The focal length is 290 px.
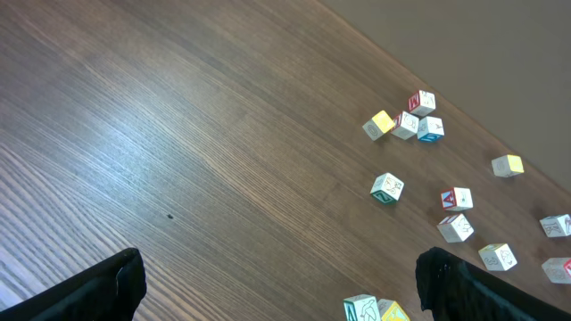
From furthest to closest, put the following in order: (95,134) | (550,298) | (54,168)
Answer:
1. (550,298)
2. (95,134)
3. (54,168)

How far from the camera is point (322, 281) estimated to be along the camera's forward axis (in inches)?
14.31

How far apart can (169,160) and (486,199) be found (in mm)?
505

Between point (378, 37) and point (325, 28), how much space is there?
10.2 centimetres

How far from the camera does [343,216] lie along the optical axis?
0.402 meters

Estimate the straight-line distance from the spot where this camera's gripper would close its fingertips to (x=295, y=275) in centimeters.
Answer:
28.3

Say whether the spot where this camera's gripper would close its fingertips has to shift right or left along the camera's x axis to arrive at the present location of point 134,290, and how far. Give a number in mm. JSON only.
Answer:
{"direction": "left", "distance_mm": 46}

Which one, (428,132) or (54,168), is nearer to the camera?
(54,168)

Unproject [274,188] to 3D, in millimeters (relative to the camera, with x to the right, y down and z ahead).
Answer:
(-15, 36, 388)

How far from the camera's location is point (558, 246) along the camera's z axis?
0.494 metres

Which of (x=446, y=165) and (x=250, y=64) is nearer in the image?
(x=250, y=64)

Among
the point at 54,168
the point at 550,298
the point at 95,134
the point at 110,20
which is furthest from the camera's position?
the point at 550,298

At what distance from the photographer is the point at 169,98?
39.2 cm

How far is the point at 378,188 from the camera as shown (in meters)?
0.407

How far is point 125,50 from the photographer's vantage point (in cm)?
39.8

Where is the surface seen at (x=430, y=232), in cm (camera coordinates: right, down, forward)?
(21.7, 10.7, 43.2)

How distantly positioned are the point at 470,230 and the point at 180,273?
15.69 inches

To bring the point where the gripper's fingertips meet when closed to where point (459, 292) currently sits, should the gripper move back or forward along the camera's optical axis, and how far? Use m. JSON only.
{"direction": "back", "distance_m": 0.017}

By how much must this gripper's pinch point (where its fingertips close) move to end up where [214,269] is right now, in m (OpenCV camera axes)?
(-0.081, 0.092, 0.239)

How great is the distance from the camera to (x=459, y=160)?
0.499 metres

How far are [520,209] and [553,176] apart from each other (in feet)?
0.404

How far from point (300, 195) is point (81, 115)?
11.51 inches

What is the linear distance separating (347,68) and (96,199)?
1.377 feet

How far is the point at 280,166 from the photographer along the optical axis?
1.320ft

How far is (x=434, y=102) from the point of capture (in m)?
0.487

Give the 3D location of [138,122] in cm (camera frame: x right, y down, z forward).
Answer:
(-18.8, -5.0, 36.9)
